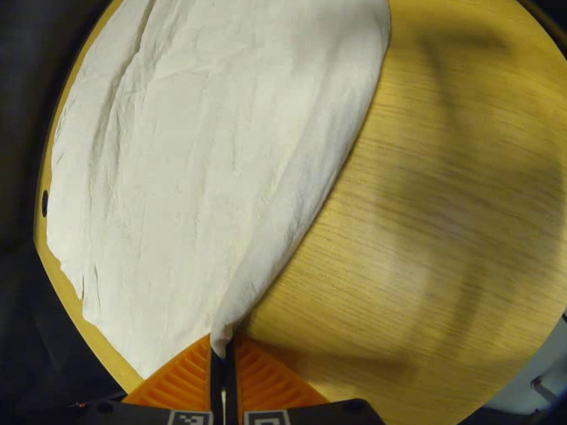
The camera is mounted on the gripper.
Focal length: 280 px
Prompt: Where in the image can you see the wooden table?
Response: [450, 210]

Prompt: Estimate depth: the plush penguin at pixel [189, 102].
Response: I can't see the plush penguin here.

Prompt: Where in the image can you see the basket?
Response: I can't tell, because I don't see any basket.

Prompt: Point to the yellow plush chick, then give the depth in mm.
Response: I don't see a yellow plush chick.

